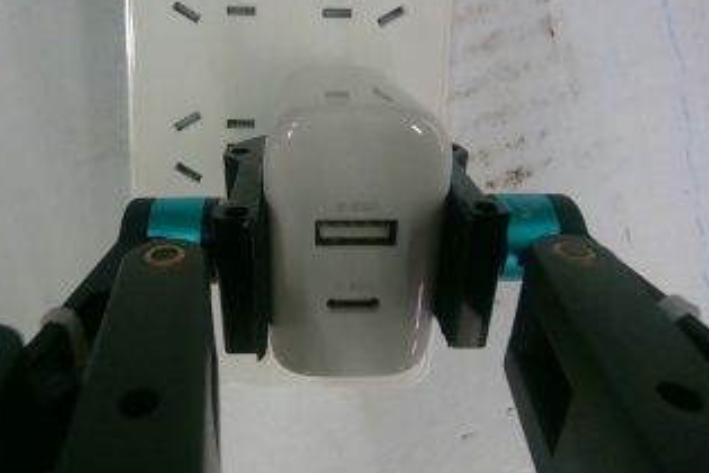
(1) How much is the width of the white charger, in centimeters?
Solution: around 2.4 centimetres
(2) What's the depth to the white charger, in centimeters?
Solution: around 6.8 centimetres
